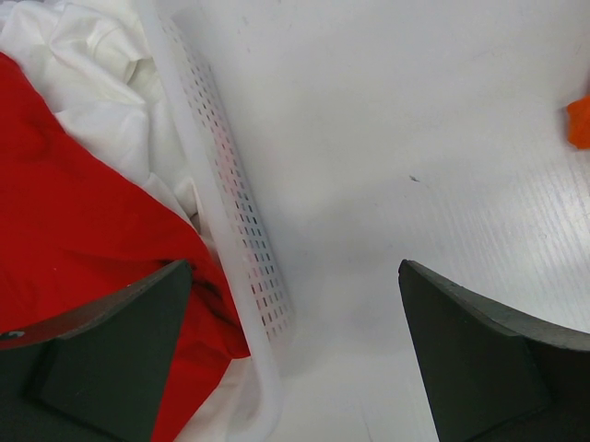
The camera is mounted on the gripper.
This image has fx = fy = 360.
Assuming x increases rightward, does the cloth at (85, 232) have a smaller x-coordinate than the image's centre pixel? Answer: Yes
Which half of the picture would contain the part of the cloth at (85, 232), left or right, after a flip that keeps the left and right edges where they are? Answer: Left
